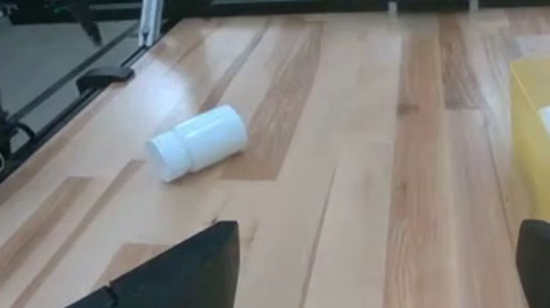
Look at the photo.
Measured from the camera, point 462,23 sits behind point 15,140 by 138 mm.
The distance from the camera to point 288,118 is 488 mm.
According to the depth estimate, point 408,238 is 332 mm from the camera.
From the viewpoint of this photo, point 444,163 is 396 mm away.
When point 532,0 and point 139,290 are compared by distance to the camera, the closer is point 139,290.
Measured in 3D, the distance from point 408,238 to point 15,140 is 366 mm.
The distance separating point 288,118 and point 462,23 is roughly 298 mm.
